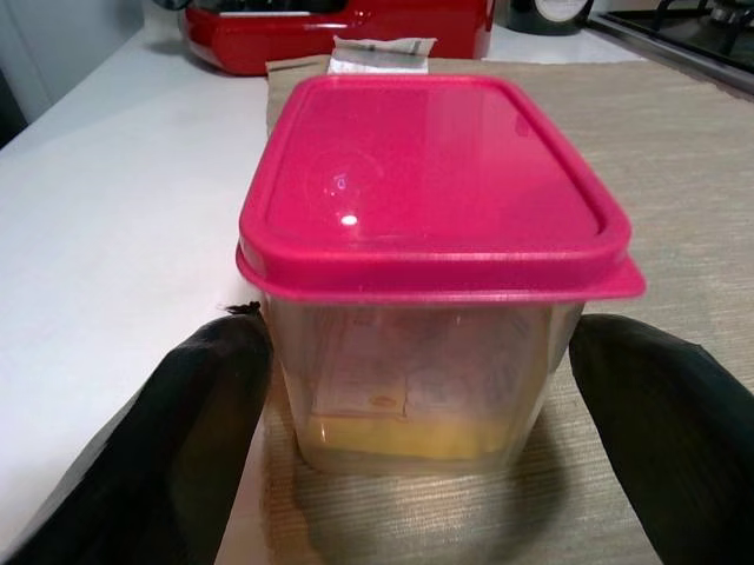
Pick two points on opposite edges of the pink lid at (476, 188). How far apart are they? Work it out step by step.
Real size ≈ 6.6 cm
Endpoints: (251, 188), (604, 188)
Size in pixels = 604 − 251 = 353 px
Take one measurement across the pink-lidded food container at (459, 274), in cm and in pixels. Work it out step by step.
Real size ≈ 6.4 cm
Endpoints: (243, 274), (640, 274)
Size in pixels = 640 − 243 = 397 px
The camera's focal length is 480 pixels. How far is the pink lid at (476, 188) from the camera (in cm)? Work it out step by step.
Distance = focal length × real size / size in pixels = 480 × 6.6 / 353 = 9.0 cm
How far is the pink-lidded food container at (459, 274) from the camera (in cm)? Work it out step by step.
Distance = focal length × real size / size in pixels = 480 × 6.4 / 397 = 7.7 cm
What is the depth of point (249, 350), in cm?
9.0
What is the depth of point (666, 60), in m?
0.41
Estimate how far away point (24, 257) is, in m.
0.19
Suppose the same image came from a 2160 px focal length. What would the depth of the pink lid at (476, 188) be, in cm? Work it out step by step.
Distance = focal length × real size / size in pixels = 2160 × 6.6 / 353 = 40.4 cm
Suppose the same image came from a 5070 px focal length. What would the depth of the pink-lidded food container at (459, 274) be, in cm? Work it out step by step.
Distance = focal length × real size / size in pixels = 5070 × 6.4 / 397 = 81.7 cm
